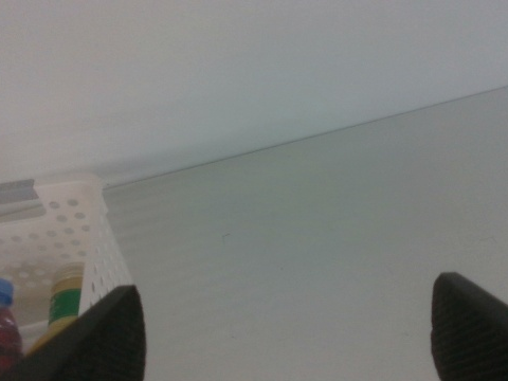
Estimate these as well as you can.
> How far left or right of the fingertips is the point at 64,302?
Should be 19.3 centimetres left.
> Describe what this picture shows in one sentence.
A white plastic basket holding a few colourful containers sits at the left of a plain grey surface in front of a pale wall, with two dark gripper fingers at the bottom edge.
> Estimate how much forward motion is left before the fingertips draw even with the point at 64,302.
26.7 centimetres from the fingertips.
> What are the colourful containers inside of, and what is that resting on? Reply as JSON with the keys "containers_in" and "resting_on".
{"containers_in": "white basket", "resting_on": "grey surface"}
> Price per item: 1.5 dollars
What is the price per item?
1.5 dollars
